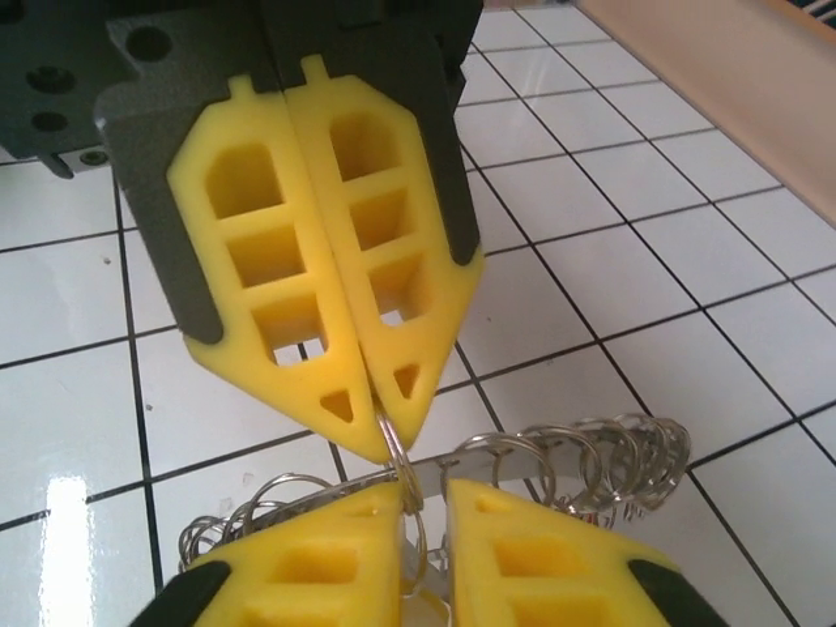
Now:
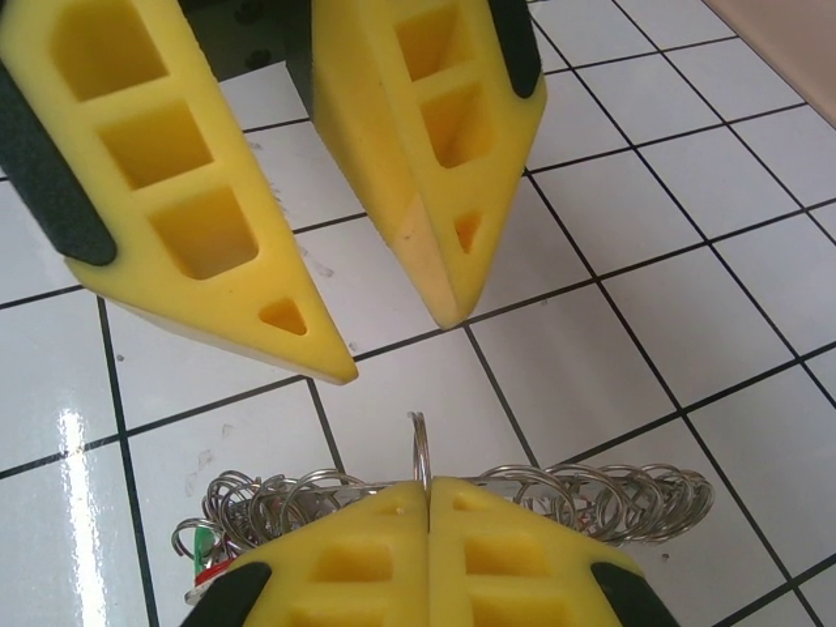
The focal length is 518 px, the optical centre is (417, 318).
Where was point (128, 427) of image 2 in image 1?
[153, 474]
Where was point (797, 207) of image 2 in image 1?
[782, 277]
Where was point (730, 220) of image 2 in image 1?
[721, 288]
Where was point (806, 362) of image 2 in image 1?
[804, 421]
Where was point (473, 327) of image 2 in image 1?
[483, 384]
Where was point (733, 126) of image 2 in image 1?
[718, 204]
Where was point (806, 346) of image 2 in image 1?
[803, 406]
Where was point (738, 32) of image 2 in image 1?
[716, 124]
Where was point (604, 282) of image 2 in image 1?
[605, 344]
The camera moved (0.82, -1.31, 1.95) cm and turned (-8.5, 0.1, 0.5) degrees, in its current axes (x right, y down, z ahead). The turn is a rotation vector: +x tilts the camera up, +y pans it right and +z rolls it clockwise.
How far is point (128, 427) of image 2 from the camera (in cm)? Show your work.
In image 1: (153, 474)
Lens distortion: small
Without the rotation = (153, 474) rotated by (8.5, -0.1, -0.5) degrees = (162, 395)
Disparity in x = 162 - 128 = 34 px
Pixels from centre = 162 - 417 = -255 px
Depth = (focal length * move right - pixels from centre * move ahead) / disparity = (518 * 0.82 - (-255) * 1.95) / 34 = (424.76 - (-497.25)) / 34 = 922.01 / 34 = 27.1 cm
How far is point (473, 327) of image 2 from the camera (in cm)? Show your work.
In image 1: (483, 384)
Lens distortion: small
Without the rotation = (483, 384) rotated by (8.5, -0.1, -0.5) degrees = (482, 306)
Disparity in y = 306 - 327 = -21 px
Pixels from centre = 306 - 318 = -12 px
Depth = (focal length * move down - pixels from centre * move ahead) / disparity = (518 * (-1.31) - (-12) * 1.95) / (-21) = (-678.58 - (-23.4)) / (-21) = -655.18 / (-21) = 31.2 cm
